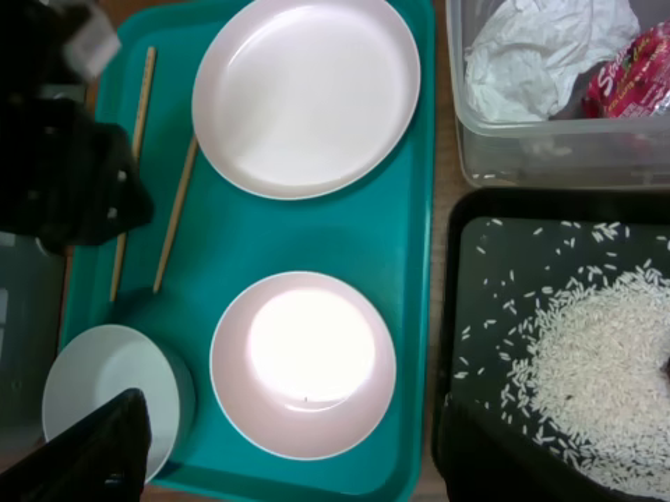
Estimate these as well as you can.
[request] I need to center on the red wrapper. Shift left or right? Tell me briefly.
[reply] Going by the photo, right.
[request] For pointing straight at the red wrapper, is the needed shift up or down in the camera frame? Tell me briefly.
[reply] Direction: up.
[request] How far must you still advance to be level with the red wrapper? Round it. Tell me briefly.
[reply] The red wrapper is 24 cm ahead.
